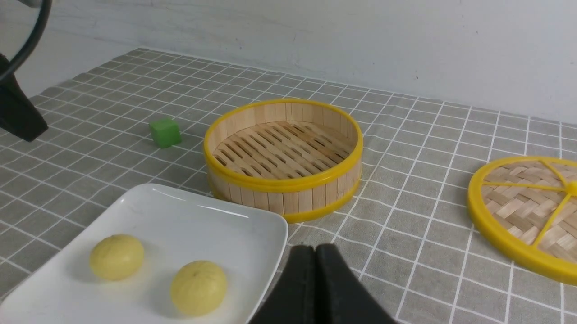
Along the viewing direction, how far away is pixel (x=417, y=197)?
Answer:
0.564 metres
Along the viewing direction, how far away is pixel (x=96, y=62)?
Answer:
1.018 metres
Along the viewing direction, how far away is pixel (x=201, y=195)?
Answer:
0.538 metres
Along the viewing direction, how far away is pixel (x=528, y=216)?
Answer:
0.492 metres
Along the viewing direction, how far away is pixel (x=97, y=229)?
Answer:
0.501 metres
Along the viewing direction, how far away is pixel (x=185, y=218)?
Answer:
0.523 metres
